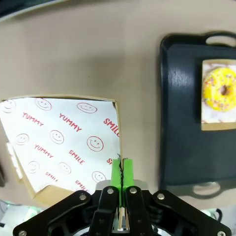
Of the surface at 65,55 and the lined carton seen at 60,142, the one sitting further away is the surface at 65,55.
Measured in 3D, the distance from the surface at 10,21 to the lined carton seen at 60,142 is 376 millimeters.
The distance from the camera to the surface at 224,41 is 311 millimeters.
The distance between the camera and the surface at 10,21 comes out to 335 millimeters.
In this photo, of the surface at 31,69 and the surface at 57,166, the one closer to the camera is the surface at 57,166.
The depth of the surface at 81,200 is 92 millimeters.
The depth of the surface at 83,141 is 155 millimeters.
